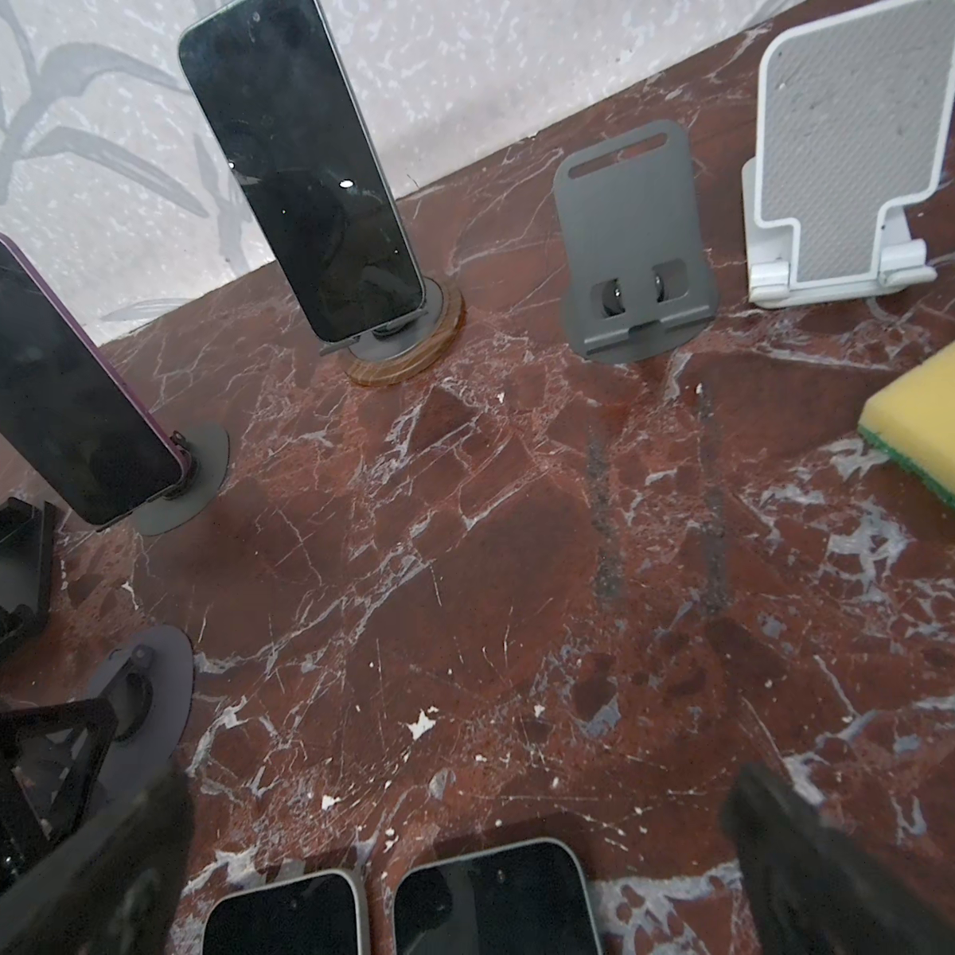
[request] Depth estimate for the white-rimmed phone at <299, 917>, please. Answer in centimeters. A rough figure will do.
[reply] 20 centimeters
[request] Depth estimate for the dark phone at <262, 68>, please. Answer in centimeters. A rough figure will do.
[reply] 25 centimeters
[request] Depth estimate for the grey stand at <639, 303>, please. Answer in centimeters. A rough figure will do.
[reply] 26 centimeters
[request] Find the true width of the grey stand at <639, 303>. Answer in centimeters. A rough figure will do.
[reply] 6 centimeters
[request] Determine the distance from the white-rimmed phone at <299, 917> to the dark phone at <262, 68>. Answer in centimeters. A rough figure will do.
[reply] 34 centimeters
